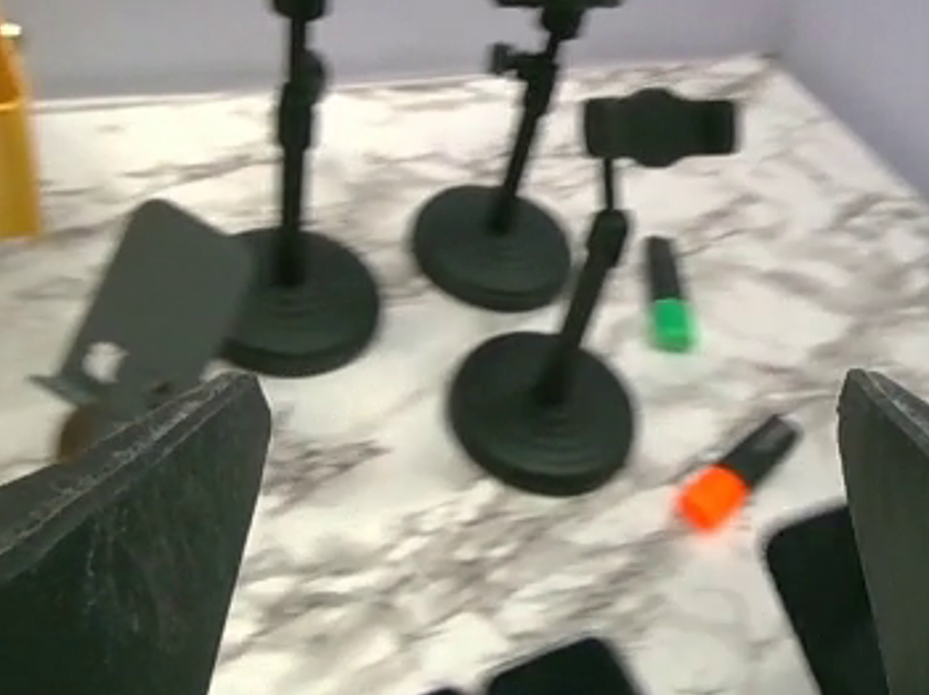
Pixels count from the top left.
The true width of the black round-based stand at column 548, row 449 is 10.6 cm.
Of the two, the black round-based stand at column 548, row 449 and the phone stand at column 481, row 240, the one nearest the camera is the black round-based stand.
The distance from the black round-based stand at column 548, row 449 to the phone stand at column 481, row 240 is 17.0 cm.
